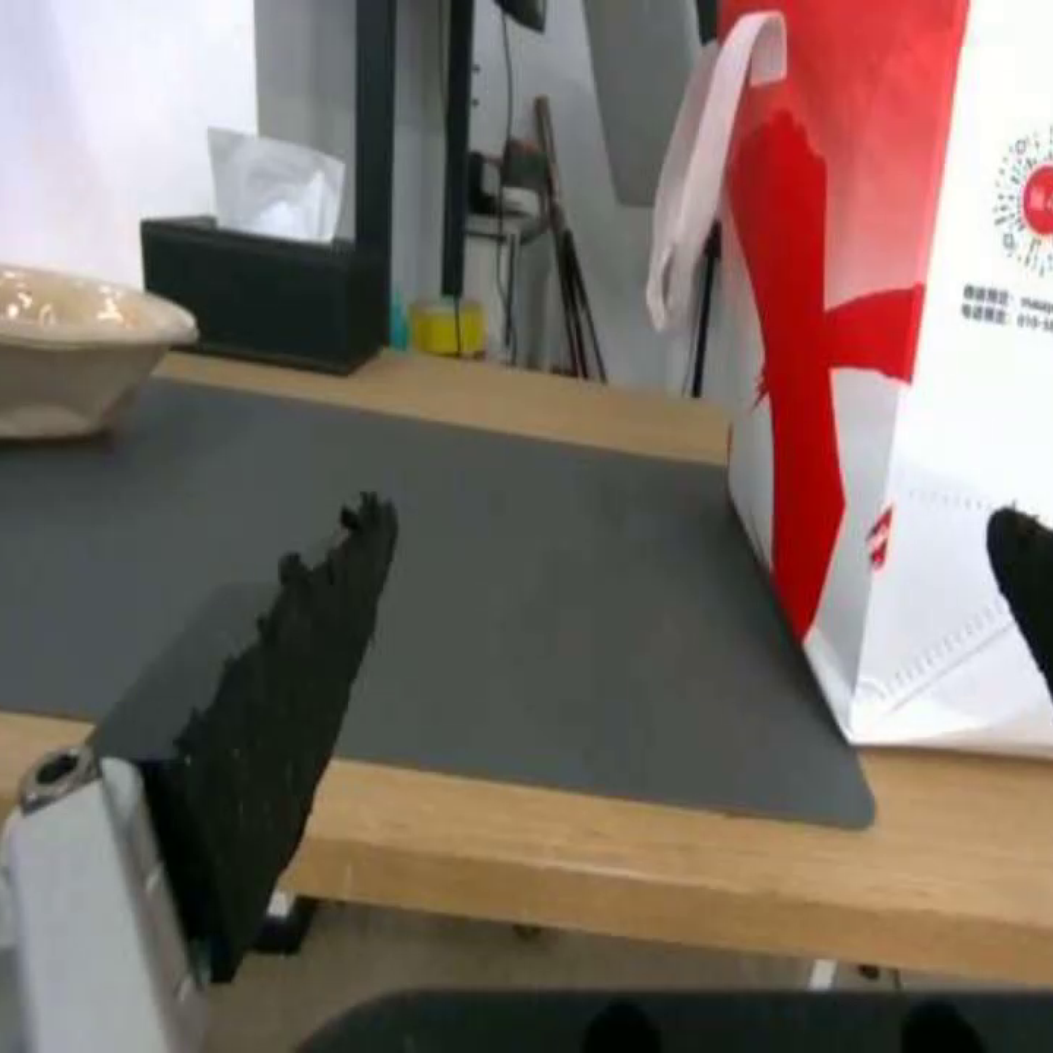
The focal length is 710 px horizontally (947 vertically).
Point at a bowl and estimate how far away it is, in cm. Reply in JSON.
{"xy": [31, 351], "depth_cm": 43.9}
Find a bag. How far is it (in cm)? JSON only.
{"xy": [1040, 337], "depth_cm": 31.7}
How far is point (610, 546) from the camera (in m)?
0.522
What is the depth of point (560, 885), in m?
0.301
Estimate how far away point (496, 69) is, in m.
2.698
